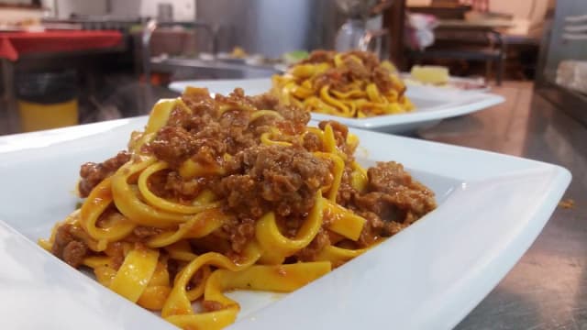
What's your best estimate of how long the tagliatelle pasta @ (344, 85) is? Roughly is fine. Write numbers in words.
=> One hundred twenty-eight millimetres.
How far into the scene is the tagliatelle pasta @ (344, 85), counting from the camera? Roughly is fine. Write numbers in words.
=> Seven hundred sixty-five millimetres.
